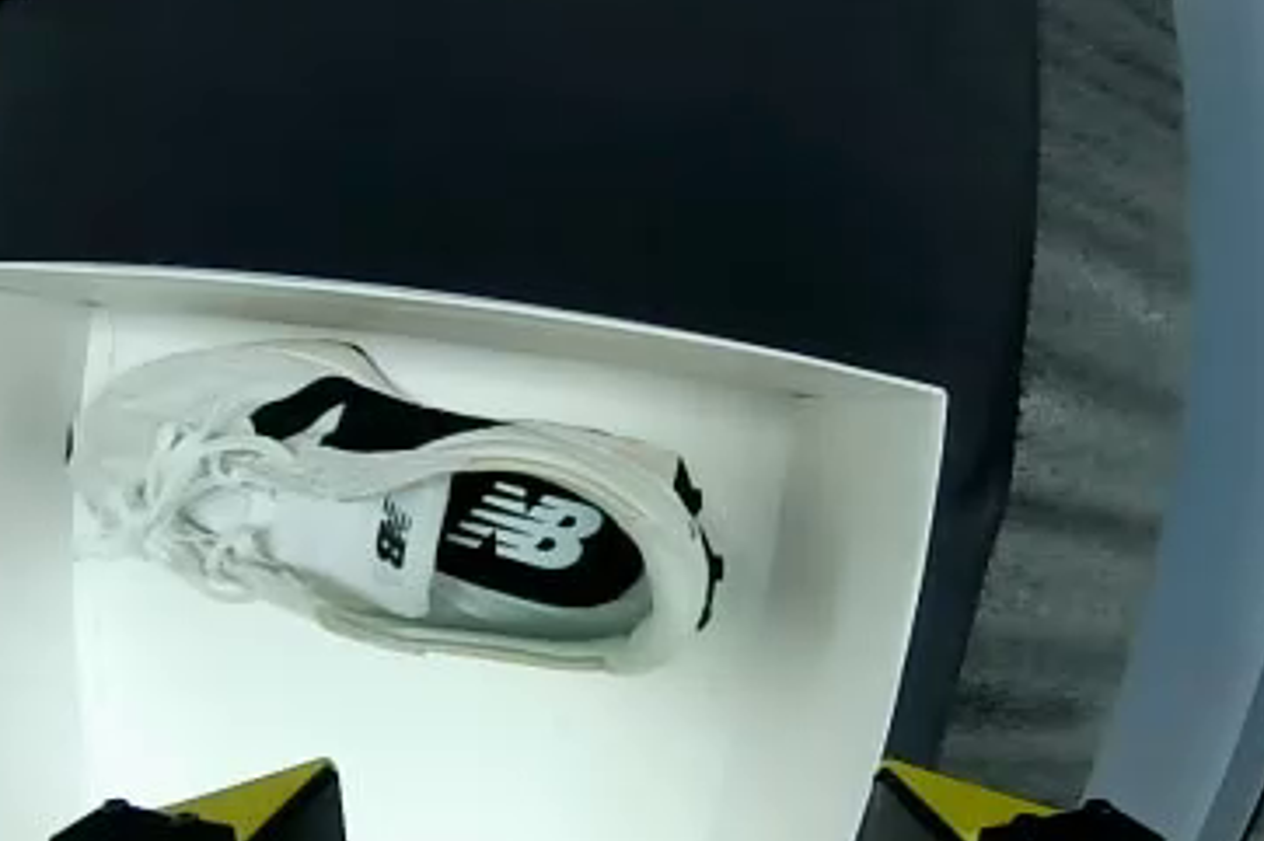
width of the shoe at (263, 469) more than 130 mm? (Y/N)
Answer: N
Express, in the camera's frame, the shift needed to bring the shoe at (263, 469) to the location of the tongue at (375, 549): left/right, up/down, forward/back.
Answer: 42 mm right / 28 mm down / 3 mm forward
